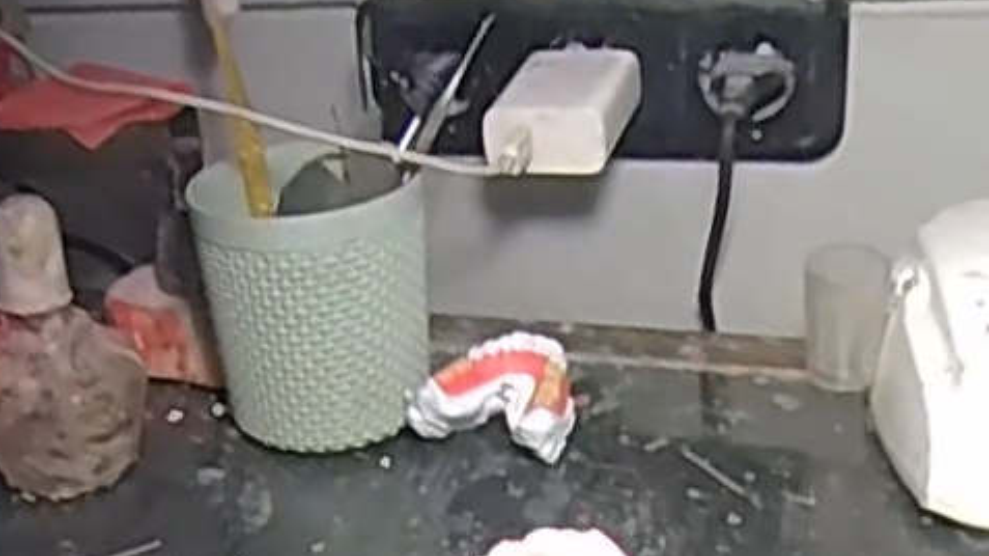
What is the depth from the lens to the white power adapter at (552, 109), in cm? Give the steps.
Edges: (487, 108), (637, 108)
Real size parallel to the image plane: about 6.5 cm
Size in the image = 637 - 487 = 150 px
Focal length: about 1380 px
Depth = focal length * real size / size in the image = 1380 * 6.5 / 150 = 59.8 cm
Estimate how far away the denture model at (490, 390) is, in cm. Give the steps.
Edges: (407, 409), (575, 409)
Real size parallel to the image plane: about 7.0 cm
Size in the image = 575 - 407 = 168 px
Depth = focal length * real size / size in the image = 1380 * 7.0 / 168 = 57.5 cm
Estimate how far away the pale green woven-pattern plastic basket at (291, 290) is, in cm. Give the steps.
Edges: (204, 168), (394, 435)
Real size parallel to the image plane: about 13.9 cm
Size in the image = sqrt((394 - 204)^2 + (435 - 168)^2) = 328 px
Depth = focal length * real size / size in the image = 1380 * 13.9 / 328 = 58.5 cm
